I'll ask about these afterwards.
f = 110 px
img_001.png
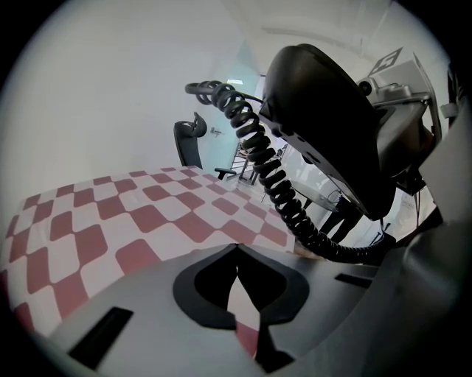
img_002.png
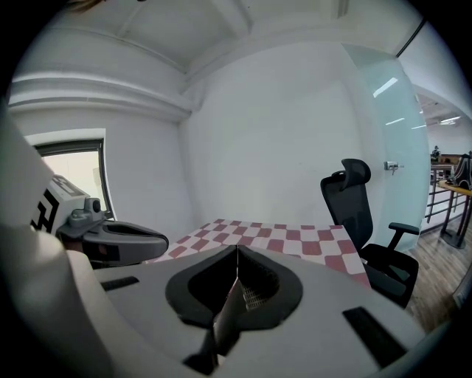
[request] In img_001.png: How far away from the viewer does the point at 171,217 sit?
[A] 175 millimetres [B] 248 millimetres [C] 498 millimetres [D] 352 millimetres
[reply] [B] 248 millimetres
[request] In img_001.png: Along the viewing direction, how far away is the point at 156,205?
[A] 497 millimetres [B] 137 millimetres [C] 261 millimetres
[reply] [C] 261 millimetres
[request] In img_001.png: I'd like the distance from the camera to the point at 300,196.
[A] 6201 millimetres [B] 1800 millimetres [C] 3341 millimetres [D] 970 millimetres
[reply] [B] 1800 millimetres
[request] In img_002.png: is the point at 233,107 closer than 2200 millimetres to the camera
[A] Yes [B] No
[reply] [A] Yes
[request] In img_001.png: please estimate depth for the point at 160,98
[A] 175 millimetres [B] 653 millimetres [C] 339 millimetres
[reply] [B] 653 millimetres
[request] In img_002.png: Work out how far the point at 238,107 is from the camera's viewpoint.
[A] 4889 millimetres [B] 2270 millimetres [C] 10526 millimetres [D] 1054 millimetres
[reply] [D] 1054 millimetres
